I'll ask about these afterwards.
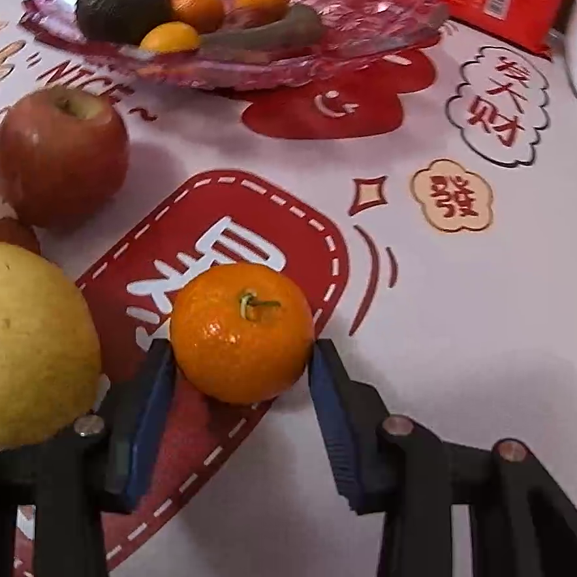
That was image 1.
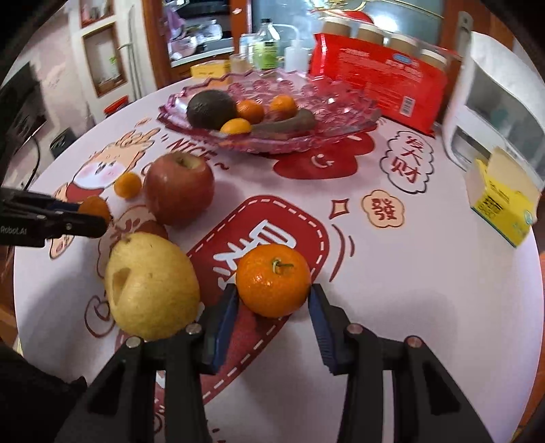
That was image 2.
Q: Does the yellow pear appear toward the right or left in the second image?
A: left
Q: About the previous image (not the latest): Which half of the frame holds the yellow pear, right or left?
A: left
